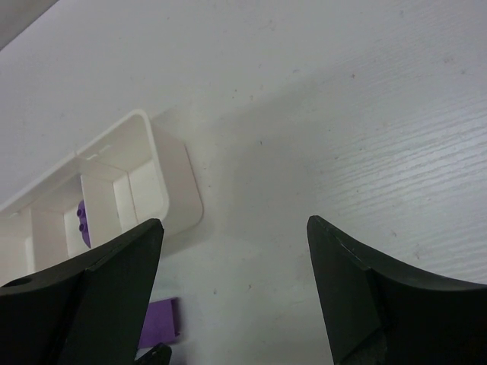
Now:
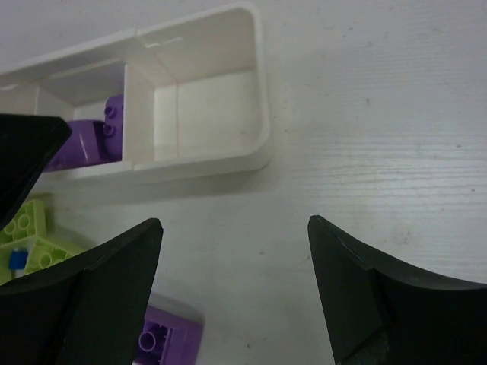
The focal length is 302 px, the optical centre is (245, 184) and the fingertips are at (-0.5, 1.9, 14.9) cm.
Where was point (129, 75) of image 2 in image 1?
[85, 181]
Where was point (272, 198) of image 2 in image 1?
[213, 243]
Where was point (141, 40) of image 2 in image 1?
[81, 157]
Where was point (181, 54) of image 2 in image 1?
[116, 154]
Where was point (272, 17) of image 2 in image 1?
[180, 99]
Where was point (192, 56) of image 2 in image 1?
[125, 153]
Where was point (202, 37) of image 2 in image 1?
[123, 139]
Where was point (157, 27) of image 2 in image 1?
[88, 145]
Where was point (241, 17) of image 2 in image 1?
[139, 119]
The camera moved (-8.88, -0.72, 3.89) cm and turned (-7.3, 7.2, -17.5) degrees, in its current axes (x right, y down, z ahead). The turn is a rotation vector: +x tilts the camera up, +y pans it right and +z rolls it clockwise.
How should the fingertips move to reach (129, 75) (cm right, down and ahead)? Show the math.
Match in image 1: (85, 181)
Lens distortion: small
Corrected for the turn = (85, 181) rotated by (7.3, -7.2, 17.5) degrees = (45, 82)
Disparity in x = 45 - 129 = -84 px
Pixels from centre = 45 - 245 = -200 px
Depth = (focal length * move right - pixels from centre * move ahead) / disparity = (302 * (-8.88) - (-200) * 3.89) / (-84) = (-2681.76 - (-778)) / (-84) = -1903.76 / (-84) = 22.7 cm
Right of the camera = (x - centre x) * depth / focal length = (129 - 245) * 22.7 / 302 = -8.7 cm
Down from the camera = (y - centre y) * depth / focal length = (75 - 184) * 22.7 / 302 = -8.2 cm
Offset = (right, down, depth) - fingertips = (-8.7, -8.2, 22.7) - (-0.5, 1.9, 14.9) = (-8.2, -10.1, 7.8) cm
Would the fingertips close on that exact spot? no
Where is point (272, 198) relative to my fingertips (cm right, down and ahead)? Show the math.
Match in image 1: (213, 243)
Lens distortion: small
Corrected for the turn = (213, 243) rotated by (7.3, -7.2, 17.5) degrees = (164, 187)
Disparity in x = 164 - 272 = -108 px
Pixels from centre = 164 - 245 = -81 px
Depth = (focal length * move right - pixels from centre * move ahead) / disparity = (302 * (-8.88) - (-81) * 3.89) / (-108) = (-2681.76 - (-315.09)) / (-108) = -2366.67 / (-108) = 21.9 cm
Right of the camera = (x - centre x) * depth / focal length = (272 - 245) * 21.9 / 302 = 2.0 cm
Down from the camera = (y - centre y) * depth / focal length = (198 - 184) * 21.9 / 302 = 1.0 cm
Offset = (right, down, depth) - fingertips = (2.0, 1.0, 21.9) - (-0.5, 1.9, 14.9) = (2.5, -0.9, 7.0) cm
Would the fingertips close on that exact spot? no
